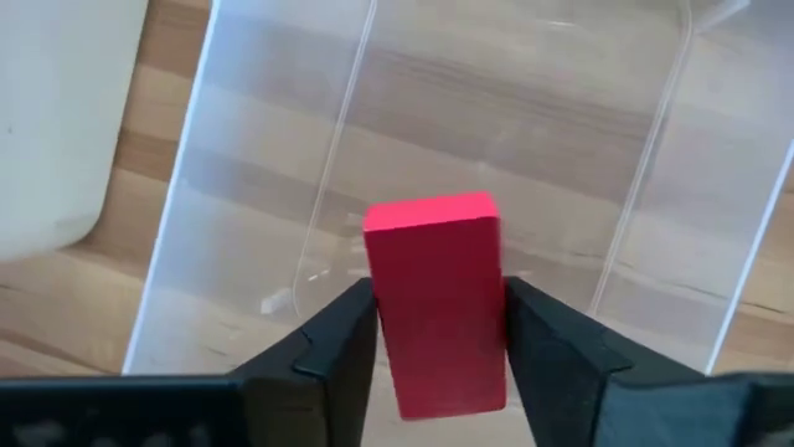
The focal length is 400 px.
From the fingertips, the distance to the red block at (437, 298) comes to 1.8cm.
